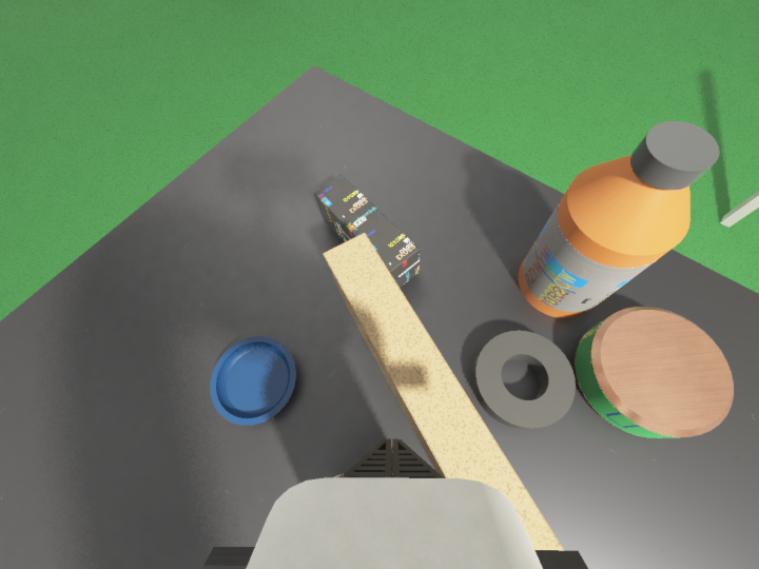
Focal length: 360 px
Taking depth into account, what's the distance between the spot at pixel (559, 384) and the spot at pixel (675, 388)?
Approx. 66 mm.

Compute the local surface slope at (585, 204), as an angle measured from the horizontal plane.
Approx. 57°.

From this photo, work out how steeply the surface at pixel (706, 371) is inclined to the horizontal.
Approx. 0°.

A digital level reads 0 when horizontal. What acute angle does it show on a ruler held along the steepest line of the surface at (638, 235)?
Approx. 57°.

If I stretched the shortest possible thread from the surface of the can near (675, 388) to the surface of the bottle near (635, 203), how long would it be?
Approx. 11 mm.

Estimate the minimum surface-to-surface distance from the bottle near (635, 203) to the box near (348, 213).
Approx. 83 mm.

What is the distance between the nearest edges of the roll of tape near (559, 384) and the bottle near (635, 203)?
Approx. 27 mm.

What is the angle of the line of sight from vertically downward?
Approx. 24°.

